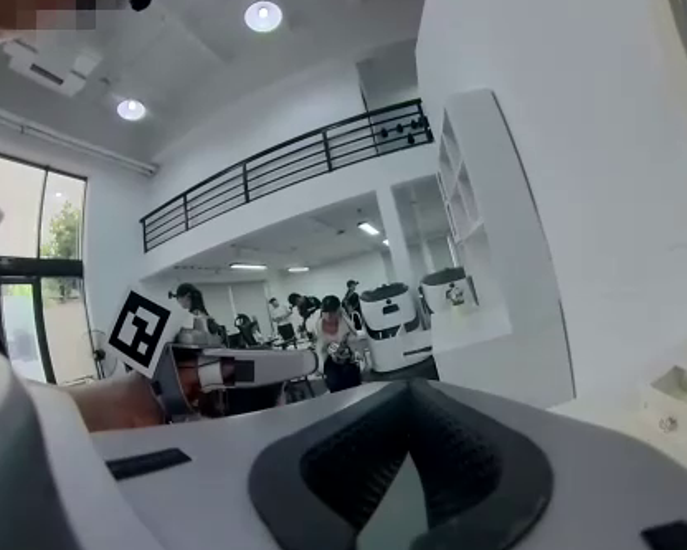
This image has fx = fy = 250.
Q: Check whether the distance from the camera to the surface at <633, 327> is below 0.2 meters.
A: nope
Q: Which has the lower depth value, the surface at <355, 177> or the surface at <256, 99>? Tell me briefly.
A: Closer: the surface at <355, 177>
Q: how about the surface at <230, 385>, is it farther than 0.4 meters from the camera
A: nope
